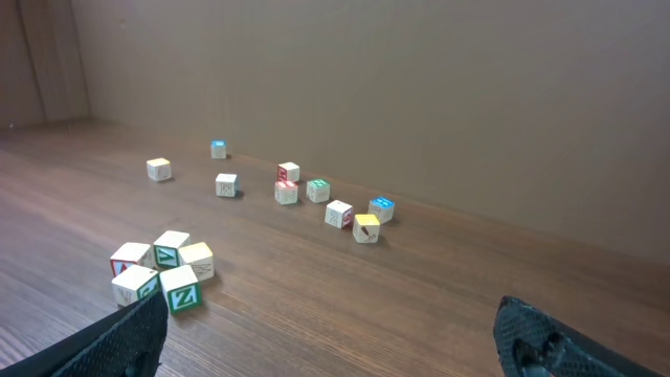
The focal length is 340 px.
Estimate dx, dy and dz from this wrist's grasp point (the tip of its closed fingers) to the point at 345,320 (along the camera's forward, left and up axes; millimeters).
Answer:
(252, -15, -102)

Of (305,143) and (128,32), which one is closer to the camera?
(305,143)

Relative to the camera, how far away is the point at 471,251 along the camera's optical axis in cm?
49.1

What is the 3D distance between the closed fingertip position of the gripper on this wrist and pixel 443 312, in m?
0.320

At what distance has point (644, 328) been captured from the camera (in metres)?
0.382

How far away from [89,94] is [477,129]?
100.4 centimetres

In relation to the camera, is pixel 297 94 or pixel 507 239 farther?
pixel 297 94

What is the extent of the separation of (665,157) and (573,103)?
0.142 meters

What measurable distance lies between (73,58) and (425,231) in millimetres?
996

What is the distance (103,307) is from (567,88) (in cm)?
64.9

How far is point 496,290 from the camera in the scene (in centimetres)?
41.6

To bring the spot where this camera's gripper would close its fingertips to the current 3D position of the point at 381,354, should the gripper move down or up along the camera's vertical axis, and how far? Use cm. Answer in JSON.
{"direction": "down", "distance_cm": 12.0}

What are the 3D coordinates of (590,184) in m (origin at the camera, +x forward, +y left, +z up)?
(0.520, -0.401, 0.004)

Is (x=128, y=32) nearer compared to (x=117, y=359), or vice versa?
(x=117, y=359)

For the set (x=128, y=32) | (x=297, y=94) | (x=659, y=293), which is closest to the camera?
(x=659, y=293)

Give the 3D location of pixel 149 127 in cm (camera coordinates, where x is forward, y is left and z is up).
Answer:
(88.2, 47.7, 15.7)

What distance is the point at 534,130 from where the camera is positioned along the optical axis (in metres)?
0.528

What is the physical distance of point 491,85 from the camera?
531 mm

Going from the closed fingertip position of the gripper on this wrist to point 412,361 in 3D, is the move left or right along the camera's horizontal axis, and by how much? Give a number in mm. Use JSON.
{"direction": "right", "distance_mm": 75}

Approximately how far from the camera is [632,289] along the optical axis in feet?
1.467

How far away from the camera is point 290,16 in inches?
24.72

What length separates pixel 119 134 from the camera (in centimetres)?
81.8

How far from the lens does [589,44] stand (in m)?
0.466

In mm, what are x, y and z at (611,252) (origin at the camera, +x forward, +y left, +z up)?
(529, -441, -103)

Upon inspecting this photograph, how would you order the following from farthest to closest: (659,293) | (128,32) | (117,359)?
(128,32), (659,293), (117,359)

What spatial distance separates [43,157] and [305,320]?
64.0 centimetres

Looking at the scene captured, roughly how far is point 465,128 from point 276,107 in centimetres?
37.1
